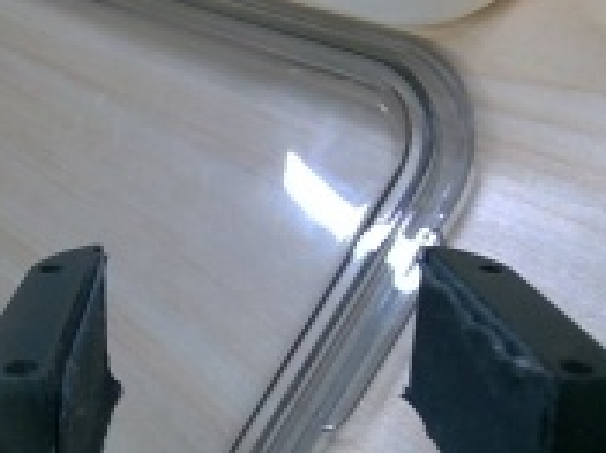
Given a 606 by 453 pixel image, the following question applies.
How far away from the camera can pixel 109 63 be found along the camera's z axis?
202mm

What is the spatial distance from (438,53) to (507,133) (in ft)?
0.08

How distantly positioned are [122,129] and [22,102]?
41 mm

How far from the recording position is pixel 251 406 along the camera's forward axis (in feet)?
0.49

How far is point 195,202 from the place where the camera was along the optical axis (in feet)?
0.57

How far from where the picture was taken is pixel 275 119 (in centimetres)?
17.4

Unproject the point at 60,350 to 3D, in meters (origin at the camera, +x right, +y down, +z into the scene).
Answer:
(-0.024, 0.013, 0.073)

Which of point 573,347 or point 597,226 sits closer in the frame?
point 573,347

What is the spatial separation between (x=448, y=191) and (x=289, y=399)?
0.168 ft

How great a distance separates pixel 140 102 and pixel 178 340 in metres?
0.07

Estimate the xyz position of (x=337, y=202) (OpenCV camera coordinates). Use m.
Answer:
(0.007, -0.005, 0.160)

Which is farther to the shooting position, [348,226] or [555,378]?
[348,226]

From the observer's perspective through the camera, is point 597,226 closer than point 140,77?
Yes

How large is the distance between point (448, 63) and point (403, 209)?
0.108 feet

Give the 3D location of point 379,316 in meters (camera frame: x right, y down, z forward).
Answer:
(0.014, 0.017, 0.147)

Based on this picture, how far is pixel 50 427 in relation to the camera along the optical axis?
0.07 meters

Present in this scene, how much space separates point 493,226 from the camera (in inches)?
5.80

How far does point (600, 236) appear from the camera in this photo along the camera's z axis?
0.14 metres

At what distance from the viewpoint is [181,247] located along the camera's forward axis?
170 mm

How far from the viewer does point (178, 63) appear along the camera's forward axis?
192 millimetres

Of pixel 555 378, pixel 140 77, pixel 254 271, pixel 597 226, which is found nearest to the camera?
pixel 555 378

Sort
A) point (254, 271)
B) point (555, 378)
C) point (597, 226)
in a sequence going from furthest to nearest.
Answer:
point (254, 271), point (597, 226), point (555, 378)

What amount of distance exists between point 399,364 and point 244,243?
0.04 metres
